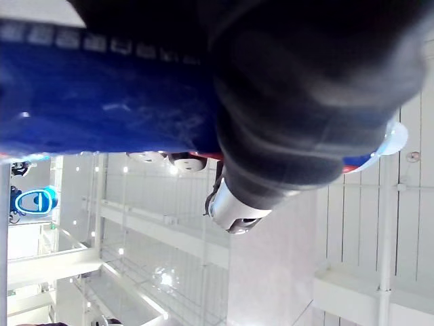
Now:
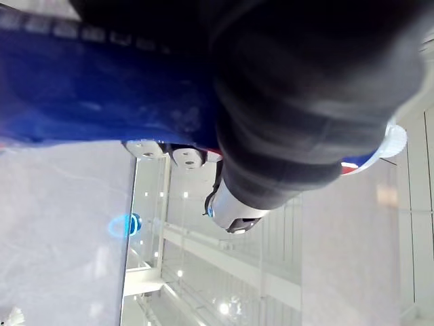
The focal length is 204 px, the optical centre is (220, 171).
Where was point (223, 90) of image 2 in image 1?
on the gripper
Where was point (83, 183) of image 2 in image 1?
out of view
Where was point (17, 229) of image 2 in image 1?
out of view
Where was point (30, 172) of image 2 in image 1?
out of view
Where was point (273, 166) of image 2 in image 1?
on the gripper
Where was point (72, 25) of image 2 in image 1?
on the gripper
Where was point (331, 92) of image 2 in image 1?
on the gripper
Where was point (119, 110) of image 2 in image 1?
on the gripper
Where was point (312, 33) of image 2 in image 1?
on the gripper
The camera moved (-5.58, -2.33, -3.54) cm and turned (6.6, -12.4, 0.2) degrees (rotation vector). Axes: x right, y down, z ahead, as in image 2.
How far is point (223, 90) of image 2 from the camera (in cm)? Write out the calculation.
Same point in image 1: it moves with the camera, so can't triangulate
Depth by eye ~ 6.0 cm
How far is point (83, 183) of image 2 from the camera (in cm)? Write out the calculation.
Same point in image 1: out of view, so can't triangulate
Depth by eye ~ 37.4 cm
